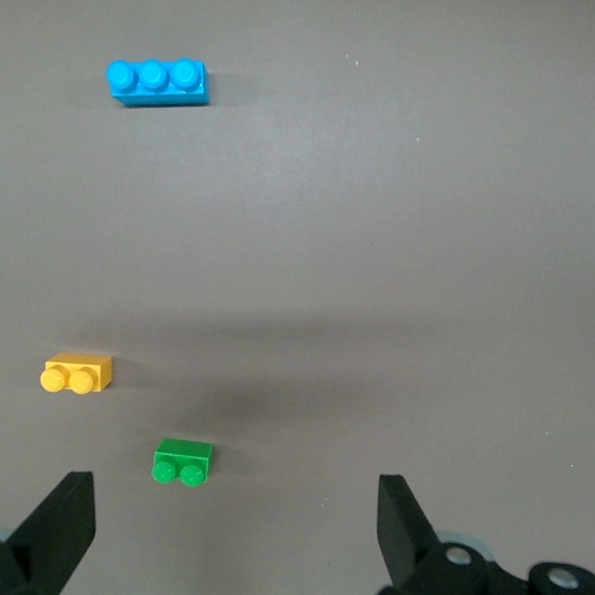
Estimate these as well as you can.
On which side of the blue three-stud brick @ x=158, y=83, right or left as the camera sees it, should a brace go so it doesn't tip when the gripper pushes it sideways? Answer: left
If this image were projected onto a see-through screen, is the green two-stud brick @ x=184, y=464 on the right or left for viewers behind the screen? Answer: right
